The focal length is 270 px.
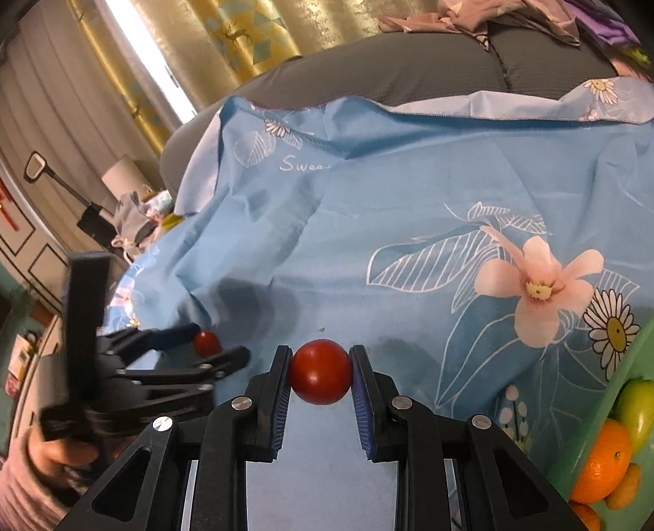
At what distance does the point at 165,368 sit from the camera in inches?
8.21

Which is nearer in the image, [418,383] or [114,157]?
[418,383]

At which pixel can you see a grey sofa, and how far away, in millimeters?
(409, 69), 327 millimeters

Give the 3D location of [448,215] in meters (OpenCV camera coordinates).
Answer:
(0.114, -0.049, 0.230)

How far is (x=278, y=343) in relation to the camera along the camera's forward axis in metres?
0.214

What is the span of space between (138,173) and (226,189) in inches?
31.42

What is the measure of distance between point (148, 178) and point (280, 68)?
3.161 ft

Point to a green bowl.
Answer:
[646, 355]

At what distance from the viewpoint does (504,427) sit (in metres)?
0.083

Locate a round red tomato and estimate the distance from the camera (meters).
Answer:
[321, 371], 0.101 meters

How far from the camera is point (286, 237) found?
0.896 feet

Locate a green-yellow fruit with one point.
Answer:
(636, 407)

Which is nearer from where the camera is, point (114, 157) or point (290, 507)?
point (290, 507)

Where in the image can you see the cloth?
[409,213]

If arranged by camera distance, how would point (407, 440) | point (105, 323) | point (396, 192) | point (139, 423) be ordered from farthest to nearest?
point (105, 323) > point (396, 192) > point (139, 423) > point (407, 440)

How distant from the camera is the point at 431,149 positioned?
33.7 cm

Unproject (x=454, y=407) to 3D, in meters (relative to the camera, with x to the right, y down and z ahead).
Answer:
(0.071, 0.076, 0.119)

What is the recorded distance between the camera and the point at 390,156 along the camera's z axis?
0.367m

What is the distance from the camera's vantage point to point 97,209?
923mm

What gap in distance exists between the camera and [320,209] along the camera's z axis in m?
0.316

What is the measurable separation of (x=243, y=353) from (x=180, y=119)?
100.2 centimetres

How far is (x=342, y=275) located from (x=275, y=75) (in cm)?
43.9
